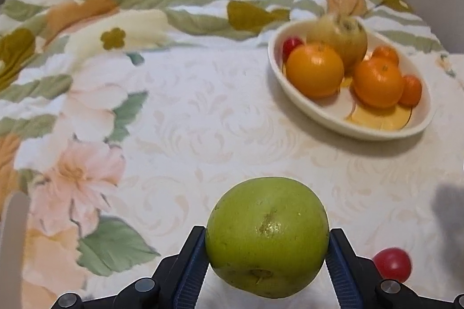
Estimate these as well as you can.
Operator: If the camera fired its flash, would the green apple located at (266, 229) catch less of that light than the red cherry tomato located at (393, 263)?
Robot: No.
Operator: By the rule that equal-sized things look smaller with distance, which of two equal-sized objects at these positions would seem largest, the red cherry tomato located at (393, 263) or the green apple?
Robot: The green apple.
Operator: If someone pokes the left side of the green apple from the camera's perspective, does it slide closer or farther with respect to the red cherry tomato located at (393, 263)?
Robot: Closer.
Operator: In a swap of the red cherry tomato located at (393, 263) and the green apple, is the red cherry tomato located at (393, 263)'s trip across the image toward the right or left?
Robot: Left.
